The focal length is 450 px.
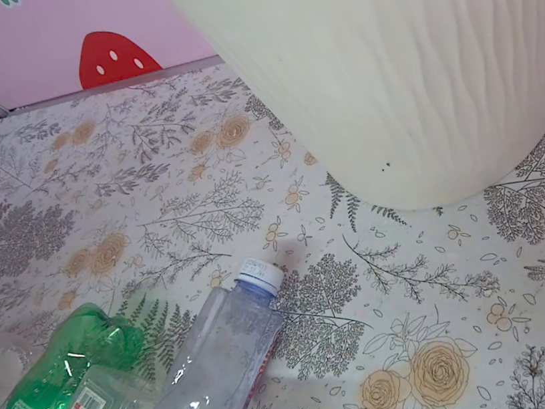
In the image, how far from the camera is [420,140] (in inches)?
10.29

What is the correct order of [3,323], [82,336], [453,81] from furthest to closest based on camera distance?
[3,323]
[82,336]
[453,81]

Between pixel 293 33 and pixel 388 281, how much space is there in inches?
7.30

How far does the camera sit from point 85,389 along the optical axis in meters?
0.354

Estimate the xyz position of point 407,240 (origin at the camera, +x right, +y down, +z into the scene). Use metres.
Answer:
(0.103, 0.026, 0.328)

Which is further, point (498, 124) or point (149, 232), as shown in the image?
point (149, 232)

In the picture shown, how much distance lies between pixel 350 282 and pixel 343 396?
7.8 cm

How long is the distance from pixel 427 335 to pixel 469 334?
0.096 ft

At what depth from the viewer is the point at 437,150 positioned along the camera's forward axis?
0.269 metres

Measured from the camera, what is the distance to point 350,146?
283 mm

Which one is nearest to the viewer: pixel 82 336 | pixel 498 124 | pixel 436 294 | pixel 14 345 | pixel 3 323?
pixel 498 124

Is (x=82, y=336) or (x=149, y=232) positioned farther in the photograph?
(x=149, y=232)

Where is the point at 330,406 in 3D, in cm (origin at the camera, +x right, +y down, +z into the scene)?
(4.1, 12.9, 30.5)

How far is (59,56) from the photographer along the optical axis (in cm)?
73.4

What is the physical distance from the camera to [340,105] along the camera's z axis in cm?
24.7

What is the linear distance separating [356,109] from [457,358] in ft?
0.526

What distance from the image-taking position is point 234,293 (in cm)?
32.9

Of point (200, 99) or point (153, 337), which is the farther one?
point (200, 99)

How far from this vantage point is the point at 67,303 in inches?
20.33

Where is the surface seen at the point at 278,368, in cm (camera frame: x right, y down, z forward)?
(0.8, 11.3, 34.1)

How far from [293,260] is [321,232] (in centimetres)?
3.1

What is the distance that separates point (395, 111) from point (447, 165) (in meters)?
0.065

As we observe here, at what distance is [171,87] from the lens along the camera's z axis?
2.038 ft
